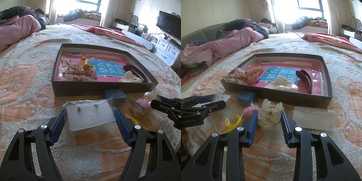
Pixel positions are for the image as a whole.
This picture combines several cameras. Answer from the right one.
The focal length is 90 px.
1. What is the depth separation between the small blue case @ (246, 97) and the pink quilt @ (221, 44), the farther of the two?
Approximately 42.6 cm.
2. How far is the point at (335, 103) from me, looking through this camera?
Estimated at 15.4 cm.
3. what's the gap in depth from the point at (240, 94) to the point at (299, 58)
Roughly 12.3 cm.
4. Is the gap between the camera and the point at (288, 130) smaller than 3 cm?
nope
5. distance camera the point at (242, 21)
About 97.3 cm from the camera.
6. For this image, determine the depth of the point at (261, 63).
About 36.8 cm.
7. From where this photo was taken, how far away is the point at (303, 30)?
Roughly 201.9 cm from the viewpoint.
